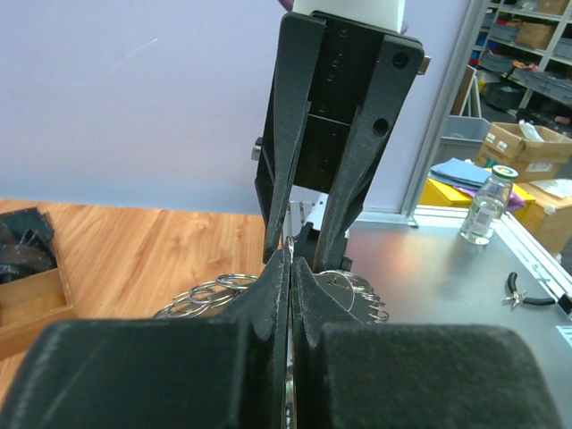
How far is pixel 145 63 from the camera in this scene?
639mm

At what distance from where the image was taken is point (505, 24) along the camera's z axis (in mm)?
4375

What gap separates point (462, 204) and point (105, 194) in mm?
1053

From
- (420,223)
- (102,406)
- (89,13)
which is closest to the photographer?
(102,406)

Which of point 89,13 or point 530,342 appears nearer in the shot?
point 530,342

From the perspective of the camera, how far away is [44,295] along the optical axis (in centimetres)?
52.3

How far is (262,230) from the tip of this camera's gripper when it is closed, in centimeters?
58.6

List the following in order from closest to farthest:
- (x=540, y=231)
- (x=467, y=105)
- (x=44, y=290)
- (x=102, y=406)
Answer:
(x=102, y=406), (x=44, y=290), (x=540, y=231), (x=467, y=105)

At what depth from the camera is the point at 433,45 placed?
633mm

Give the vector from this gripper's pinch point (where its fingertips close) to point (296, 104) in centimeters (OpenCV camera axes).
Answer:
(0.3, -7.5, 2.4)

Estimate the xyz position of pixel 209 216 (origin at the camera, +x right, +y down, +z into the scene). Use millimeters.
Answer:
(-176, -2, 749)

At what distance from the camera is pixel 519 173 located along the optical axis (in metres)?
1.415

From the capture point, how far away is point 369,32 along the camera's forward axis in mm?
172

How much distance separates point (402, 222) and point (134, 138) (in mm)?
614

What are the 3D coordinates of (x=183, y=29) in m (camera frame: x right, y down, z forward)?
(-0.191, -0.333, 0.611)

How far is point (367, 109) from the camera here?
0.173 meters

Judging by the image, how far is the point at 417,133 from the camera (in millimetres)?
730

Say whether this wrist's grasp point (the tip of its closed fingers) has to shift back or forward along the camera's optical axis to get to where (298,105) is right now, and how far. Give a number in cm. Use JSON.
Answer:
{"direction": "forward", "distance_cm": 2.4}

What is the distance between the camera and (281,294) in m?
0.097

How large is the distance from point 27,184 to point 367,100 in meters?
0.865

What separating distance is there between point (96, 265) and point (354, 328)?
2.168ft

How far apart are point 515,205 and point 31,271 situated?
1272 millimetres

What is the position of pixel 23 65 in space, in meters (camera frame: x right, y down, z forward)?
(-0.492, -0.279, 0.633)

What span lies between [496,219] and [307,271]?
747mm

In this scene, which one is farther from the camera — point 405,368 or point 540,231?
point 540,231

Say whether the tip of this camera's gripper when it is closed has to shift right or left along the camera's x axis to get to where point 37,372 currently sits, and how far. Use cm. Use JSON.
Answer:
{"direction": "left", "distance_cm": 2.2}

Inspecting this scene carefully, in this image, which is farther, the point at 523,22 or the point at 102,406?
the point at 523,22
